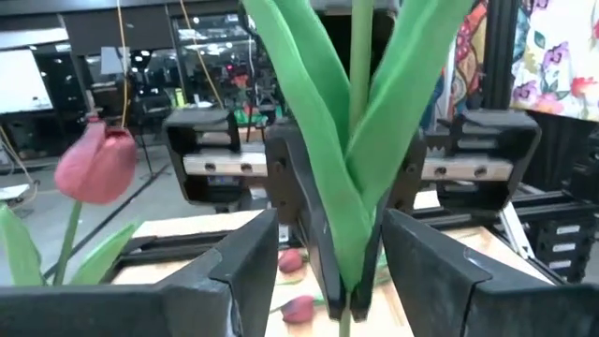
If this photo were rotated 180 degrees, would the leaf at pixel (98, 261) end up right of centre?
yes

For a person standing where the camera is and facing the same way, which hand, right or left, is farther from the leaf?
right

